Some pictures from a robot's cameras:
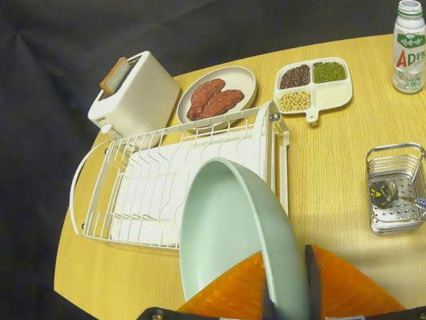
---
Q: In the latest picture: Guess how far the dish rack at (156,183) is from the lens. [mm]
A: The camera is 558 mm from the dish rack at (156,183).
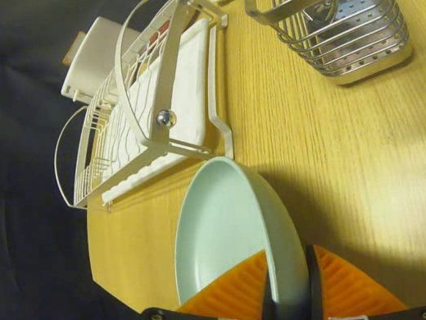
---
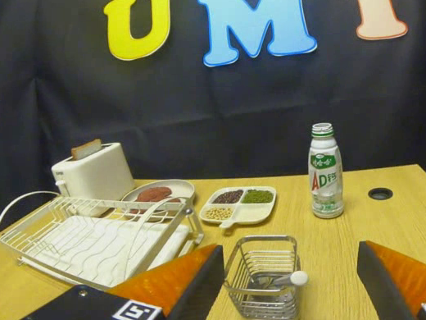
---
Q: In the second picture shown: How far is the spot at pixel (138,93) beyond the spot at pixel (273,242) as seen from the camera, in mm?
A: It's 372 mm farther away.
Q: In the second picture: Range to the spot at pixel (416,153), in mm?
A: The camera is 122 mm from the spot at pixel (416,153).
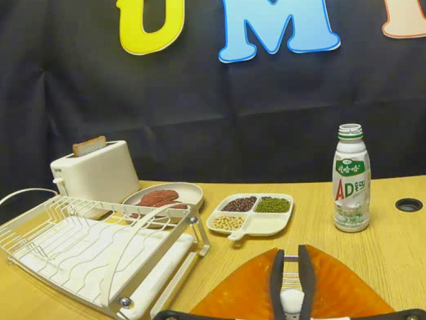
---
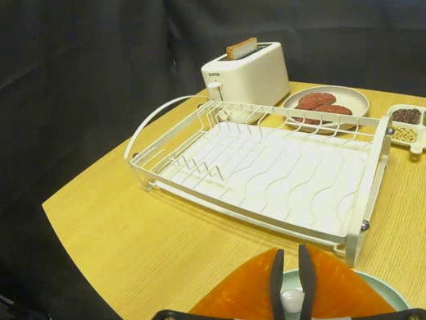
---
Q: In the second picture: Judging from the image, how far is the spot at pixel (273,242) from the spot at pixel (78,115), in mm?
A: Estimated: 1145 mm.
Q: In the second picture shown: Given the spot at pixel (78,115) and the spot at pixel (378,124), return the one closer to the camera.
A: The spot at pixel (378,124).
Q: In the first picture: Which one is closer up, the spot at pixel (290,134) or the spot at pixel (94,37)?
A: It looks like the spot at pixel (290,134) is nearer.
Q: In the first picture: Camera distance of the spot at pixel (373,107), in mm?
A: About 413 mm from the camera.
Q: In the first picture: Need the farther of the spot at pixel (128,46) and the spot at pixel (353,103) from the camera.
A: I'd go with the spot at pixel (128,46).
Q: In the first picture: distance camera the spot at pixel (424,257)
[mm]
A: 238 mm from the camera.
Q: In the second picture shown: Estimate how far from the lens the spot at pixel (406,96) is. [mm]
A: The depth is 133 mm.
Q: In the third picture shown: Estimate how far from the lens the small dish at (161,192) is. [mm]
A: Looks like 729 mm.
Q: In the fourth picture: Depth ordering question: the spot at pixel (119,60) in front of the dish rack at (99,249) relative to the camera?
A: No
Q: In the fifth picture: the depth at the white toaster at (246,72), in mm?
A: It's about 552 mm away.
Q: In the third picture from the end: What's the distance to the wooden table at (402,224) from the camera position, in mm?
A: Approximately 376 mm.
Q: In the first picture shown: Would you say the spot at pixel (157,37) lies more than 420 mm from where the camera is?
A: Yes
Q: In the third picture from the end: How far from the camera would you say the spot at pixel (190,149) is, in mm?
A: Its depth is about 918 mm.
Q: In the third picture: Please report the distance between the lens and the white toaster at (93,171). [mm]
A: About 665 mm from the camera.
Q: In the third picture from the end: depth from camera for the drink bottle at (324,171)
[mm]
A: The drink bottle at (324,171) sits about 434 mm away.
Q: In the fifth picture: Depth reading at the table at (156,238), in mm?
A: I'd estimate 405 mm.
